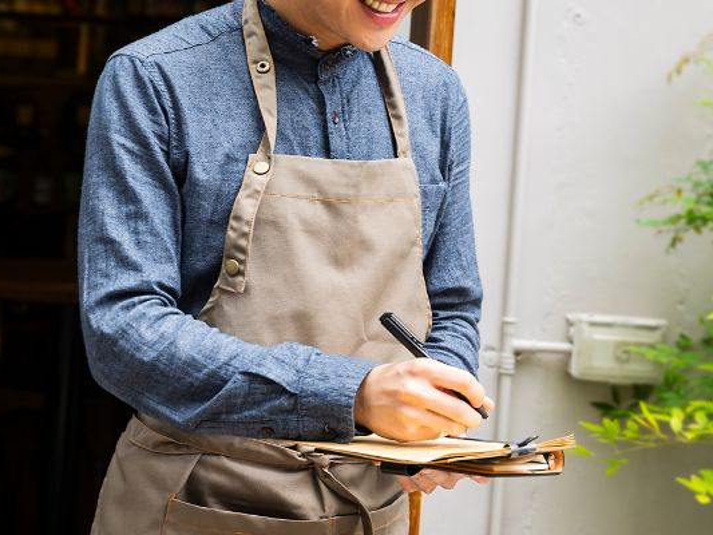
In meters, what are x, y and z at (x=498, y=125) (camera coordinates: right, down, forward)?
(0.30, -0.30, 2.79)

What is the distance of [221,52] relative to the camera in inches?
63.6

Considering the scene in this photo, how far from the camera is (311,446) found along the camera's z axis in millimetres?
1428

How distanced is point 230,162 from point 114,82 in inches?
6.5

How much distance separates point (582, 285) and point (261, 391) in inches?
60.4

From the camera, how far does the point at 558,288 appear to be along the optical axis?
9.39 ft

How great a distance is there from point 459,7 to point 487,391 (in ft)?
2.70

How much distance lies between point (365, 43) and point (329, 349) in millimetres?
372

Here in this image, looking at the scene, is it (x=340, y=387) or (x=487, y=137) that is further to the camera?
(x=487, y=137)

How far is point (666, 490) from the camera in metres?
2.96

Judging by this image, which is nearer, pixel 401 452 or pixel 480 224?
pixel 401 452

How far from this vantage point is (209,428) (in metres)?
1.51

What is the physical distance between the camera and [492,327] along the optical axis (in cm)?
283

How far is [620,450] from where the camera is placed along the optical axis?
2911mm

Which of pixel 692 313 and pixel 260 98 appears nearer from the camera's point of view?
pixel 260 98

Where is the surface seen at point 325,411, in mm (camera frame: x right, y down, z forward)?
(-34, 161, 1457)

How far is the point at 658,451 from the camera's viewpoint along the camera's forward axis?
9.65 feet

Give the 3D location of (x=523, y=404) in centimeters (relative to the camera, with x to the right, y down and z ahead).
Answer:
(37, 30, 287)

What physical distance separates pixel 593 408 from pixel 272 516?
1.46 meters

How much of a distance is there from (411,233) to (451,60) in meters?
1.07

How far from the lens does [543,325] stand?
2861 millimetres
